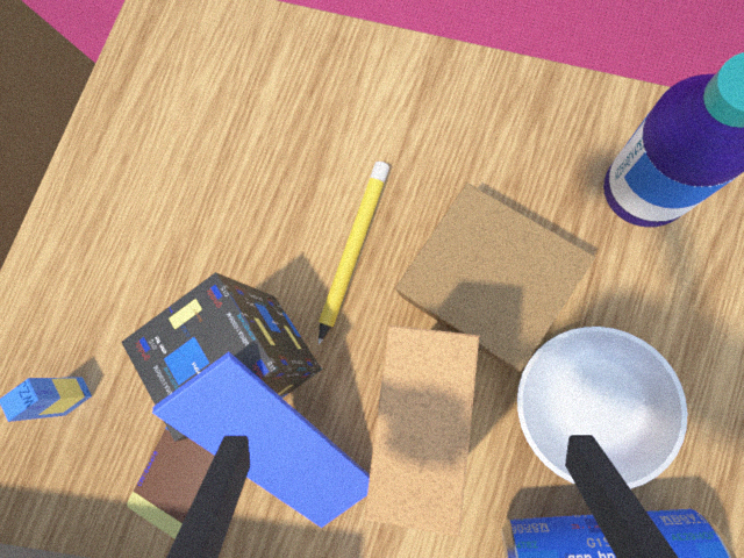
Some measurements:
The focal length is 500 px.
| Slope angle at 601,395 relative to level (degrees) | 0 |
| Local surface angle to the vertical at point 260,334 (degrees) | 1 |
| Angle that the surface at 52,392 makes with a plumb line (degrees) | 1 |
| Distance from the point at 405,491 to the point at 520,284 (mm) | 160 |
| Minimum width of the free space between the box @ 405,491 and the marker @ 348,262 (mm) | 62 |
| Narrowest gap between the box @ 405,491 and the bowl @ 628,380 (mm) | 31 |
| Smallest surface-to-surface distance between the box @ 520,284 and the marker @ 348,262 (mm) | 40 |
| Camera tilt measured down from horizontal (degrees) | 76 |
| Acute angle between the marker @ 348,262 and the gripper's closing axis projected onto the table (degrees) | 71 |
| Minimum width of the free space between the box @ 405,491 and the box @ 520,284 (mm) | 4 |
